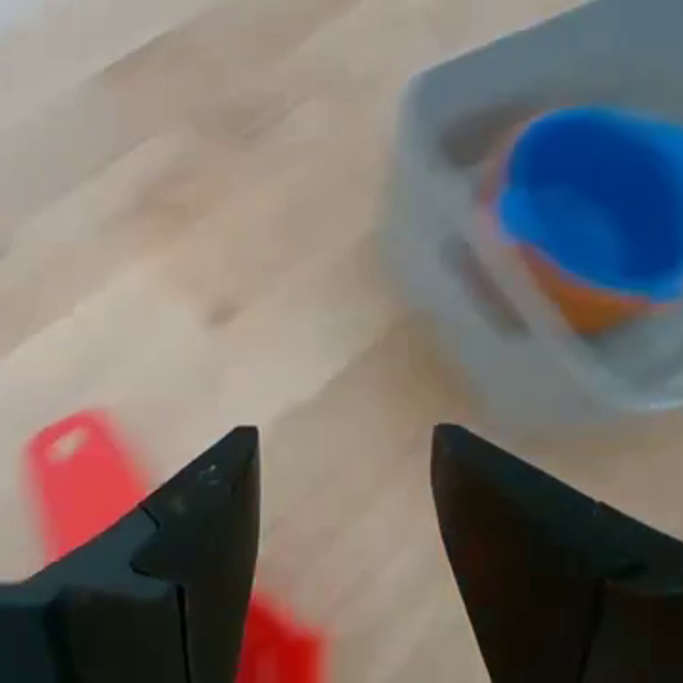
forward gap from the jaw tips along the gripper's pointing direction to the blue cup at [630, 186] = 16 centimeters.
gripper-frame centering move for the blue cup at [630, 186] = Right 13 centimeters, up 3 centimeters.
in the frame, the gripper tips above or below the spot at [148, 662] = Above.
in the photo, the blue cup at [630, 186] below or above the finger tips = Above.
